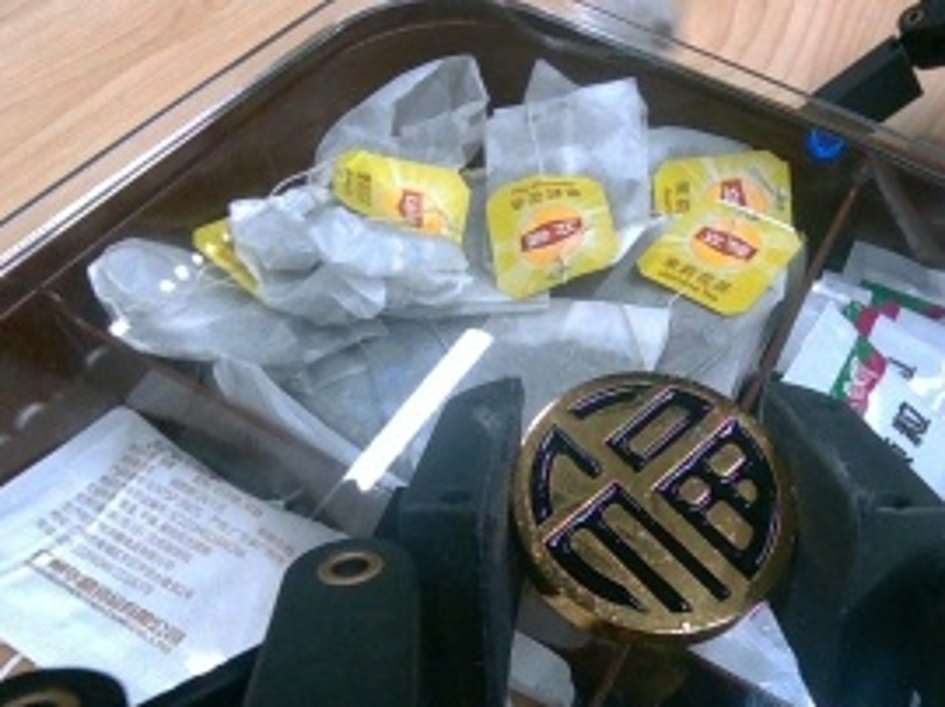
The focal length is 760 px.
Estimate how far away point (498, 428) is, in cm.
9.1
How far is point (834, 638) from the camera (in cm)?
7.7
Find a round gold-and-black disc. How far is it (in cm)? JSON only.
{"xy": [649, 498], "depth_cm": 8.8}
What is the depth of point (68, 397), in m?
0.152
